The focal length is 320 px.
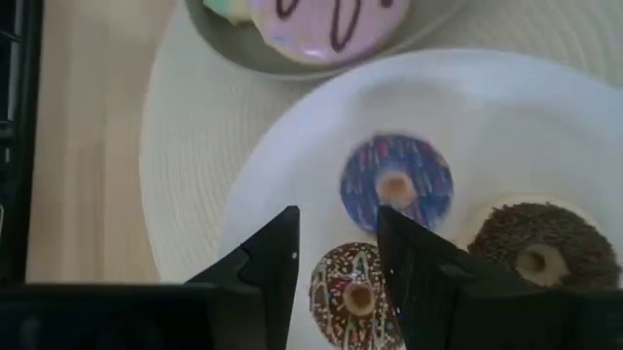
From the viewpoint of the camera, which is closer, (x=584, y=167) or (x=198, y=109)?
(x=584, y=167)

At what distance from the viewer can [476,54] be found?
129mm

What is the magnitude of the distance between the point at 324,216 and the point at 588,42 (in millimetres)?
139

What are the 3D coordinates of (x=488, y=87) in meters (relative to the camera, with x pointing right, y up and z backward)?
(0.076, 0.036, -0.134)

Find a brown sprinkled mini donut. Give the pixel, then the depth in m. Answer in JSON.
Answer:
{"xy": [354, 297], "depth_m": 0.133}

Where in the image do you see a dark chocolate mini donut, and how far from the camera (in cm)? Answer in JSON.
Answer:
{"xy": [531, 255], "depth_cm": 11.4}

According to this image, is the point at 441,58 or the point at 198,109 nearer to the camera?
the point at 441,58

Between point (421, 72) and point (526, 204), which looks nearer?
point (526, 204)

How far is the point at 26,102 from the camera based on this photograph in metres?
0.288

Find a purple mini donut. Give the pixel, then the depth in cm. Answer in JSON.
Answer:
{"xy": [396, 183], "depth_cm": 13.8}

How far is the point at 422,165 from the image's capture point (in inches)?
5.34

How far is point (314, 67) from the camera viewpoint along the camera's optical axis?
0.157 m

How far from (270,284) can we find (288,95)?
0.141 metres

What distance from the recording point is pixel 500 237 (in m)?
0.118

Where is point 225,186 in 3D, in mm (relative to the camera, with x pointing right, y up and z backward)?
(-52, -8, -193)

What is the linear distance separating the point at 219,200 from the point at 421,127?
12.2cm

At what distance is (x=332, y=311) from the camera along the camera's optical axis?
13.5 cm

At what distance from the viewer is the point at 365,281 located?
13.2cm

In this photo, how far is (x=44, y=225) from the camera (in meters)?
0.258

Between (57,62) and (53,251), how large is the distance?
6.63 inches
